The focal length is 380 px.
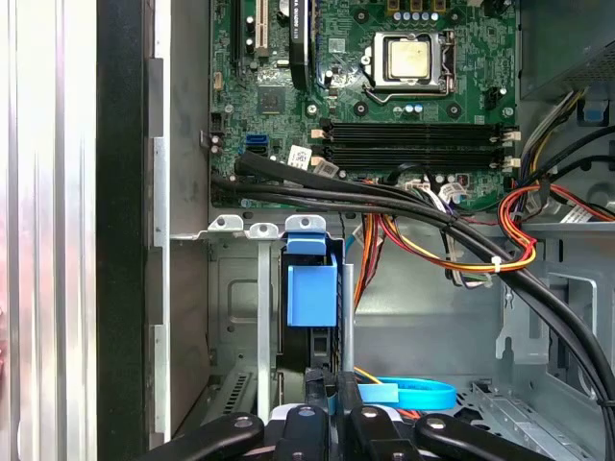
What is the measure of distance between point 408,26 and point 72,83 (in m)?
0.28

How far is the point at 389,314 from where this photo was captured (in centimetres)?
31.9

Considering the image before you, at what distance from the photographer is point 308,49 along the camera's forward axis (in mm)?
240

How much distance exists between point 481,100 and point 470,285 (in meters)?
0.15

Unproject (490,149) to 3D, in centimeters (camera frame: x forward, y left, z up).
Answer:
(29.9, -14.5, 6.8)

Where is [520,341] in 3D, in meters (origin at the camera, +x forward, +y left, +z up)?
(0.261, -0.148, -0.074)

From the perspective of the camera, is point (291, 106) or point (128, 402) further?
point (291, 106)

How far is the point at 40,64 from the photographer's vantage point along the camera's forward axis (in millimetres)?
319

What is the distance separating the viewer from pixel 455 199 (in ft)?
0.97

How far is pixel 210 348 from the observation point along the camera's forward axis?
313 mm

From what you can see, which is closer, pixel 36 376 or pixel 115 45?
pixel 115 45

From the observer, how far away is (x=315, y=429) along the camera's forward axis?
10.1cm

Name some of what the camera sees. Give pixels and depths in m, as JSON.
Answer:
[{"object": "drive cage", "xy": [241, 289], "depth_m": 0.316}, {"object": "disk", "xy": [312, 293], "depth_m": 0.162}]

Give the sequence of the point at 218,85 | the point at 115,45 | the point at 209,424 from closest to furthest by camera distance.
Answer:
1. the point at 209,424
2. the point at 115,45
3. the point at 218,85

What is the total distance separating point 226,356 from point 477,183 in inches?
9.77

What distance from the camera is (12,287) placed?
0.32 m

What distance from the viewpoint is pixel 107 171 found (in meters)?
0.14

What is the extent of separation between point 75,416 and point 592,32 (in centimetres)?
48.0
